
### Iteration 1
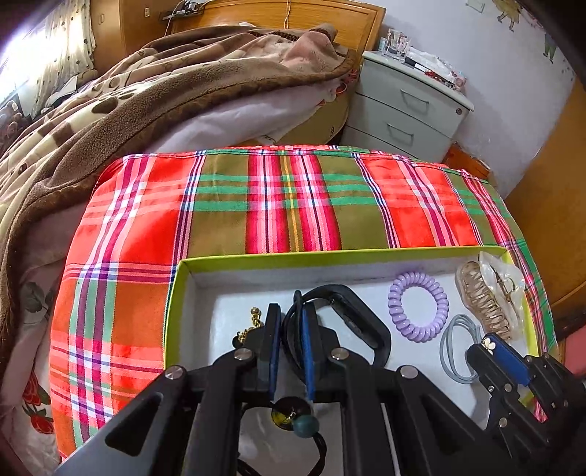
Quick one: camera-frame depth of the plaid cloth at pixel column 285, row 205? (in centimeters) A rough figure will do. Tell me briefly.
17 centimetres.

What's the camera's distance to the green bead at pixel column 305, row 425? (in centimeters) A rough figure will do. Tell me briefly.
Roughly 9 centimetres.


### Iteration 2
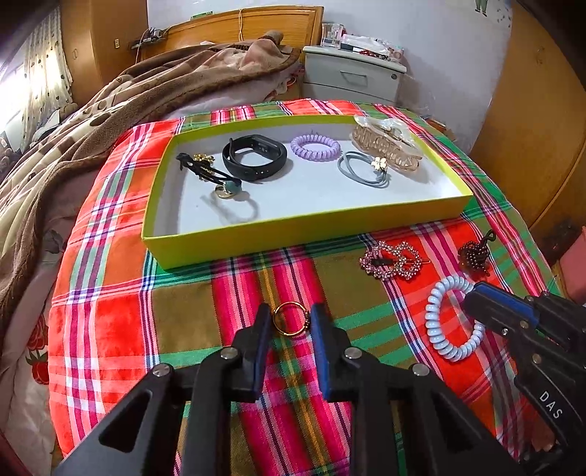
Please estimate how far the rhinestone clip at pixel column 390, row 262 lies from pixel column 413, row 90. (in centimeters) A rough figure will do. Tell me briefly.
About 115 centimetres, straight-line.

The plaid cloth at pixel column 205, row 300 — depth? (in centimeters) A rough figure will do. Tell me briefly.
About 13 centimetres from the camera.


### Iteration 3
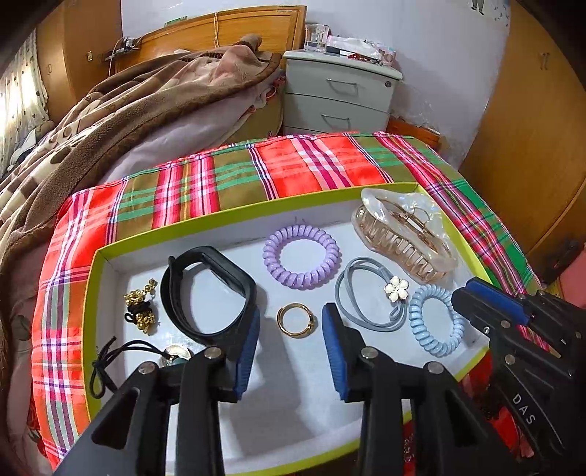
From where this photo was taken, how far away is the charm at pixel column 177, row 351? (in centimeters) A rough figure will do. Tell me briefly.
Looks like 12 centimetres.


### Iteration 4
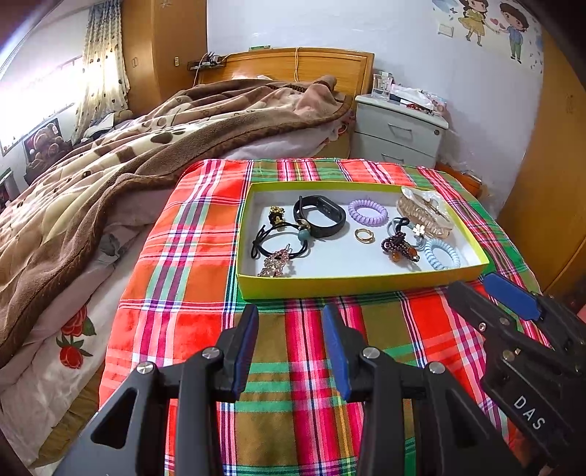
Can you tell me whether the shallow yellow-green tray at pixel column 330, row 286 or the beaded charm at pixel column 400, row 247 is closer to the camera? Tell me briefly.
It's the shallow yellow-green tray.

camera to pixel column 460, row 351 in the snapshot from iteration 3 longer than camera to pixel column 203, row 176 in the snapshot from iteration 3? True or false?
False

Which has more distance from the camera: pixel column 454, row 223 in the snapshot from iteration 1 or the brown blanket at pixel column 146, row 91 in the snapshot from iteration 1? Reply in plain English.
Farther: the brown blanket at pixel column 146, row 91 in the snapshot from iteration 1

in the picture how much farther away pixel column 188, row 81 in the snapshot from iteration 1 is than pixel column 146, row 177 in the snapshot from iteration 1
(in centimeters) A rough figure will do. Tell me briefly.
The gap is 11 centimetres.

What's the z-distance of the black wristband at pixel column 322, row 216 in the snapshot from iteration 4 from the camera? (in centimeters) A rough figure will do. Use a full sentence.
The black wristband at pixel column 322, row 216 in the snapshot from iteration 4 sits about 28 centimetres away.

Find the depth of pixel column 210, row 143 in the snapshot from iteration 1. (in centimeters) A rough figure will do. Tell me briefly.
It's 31 centimetres away.

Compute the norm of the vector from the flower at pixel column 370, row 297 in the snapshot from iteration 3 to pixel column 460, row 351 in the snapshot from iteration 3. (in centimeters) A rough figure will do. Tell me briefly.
Approximately 9 centimetres.

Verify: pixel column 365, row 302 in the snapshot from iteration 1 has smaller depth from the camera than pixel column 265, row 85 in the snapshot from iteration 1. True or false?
True

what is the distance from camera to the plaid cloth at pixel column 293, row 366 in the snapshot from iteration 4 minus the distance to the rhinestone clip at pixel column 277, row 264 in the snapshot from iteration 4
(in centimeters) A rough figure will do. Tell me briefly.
Estimated -6 centimetres.

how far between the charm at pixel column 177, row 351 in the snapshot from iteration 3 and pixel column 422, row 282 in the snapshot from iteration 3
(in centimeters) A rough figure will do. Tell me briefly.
It's about 18 centimetres.

